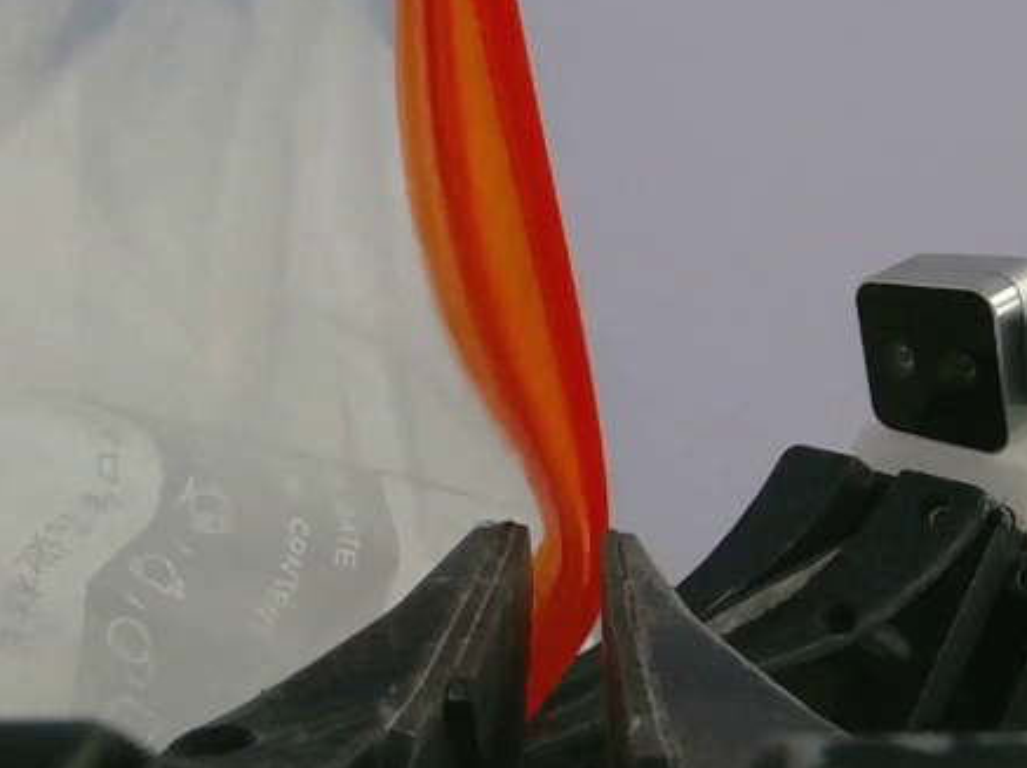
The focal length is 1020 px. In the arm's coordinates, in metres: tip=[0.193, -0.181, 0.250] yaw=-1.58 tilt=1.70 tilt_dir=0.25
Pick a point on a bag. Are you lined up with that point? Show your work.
Bag: pixel (99, 419)
Going straight down, the gripper lands: left of the picture
Offset right in the picture ≈ 0.026 m
Offset up in the picture ≈ 0.236 m
Picture right, in the arm's axes = (cos(yaw), sin(yaw)) = (cos(-1.58), sin(-1.58)) = (-0.009, -1.000)
Picture up, in the arm's axes = (-sin(yaw), cos(yaw)) = (1.000, -0.009)
Move = offset right × picture right + offset up × picture up = 0.026 × (-0.009, -1.000) + 0.236 × (1.000, -0.009) = (0.236, -0.028) m
New position = tip + move = (0.193, -0.181) + (0.236, -0.028) = (0.429, -0.209) m
Length of the move = √(0.236² + (-0.028)²) = 0.238 m
Lined up (within 0.02 m)? 0.238 ≥ 0.02, so no
